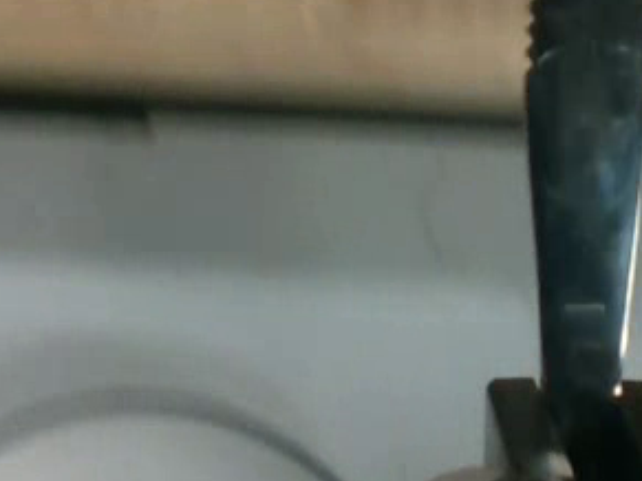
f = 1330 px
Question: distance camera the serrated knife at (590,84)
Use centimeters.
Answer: 16.4 cm.

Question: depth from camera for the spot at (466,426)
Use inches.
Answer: 16.1 in.

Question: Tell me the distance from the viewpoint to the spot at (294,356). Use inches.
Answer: 16.2 in.

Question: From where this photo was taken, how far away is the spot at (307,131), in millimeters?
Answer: 410 mm.

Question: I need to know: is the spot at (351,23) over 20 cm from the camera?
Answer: Yes.

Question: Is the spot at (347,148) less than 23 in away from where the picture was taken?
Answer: Yes.

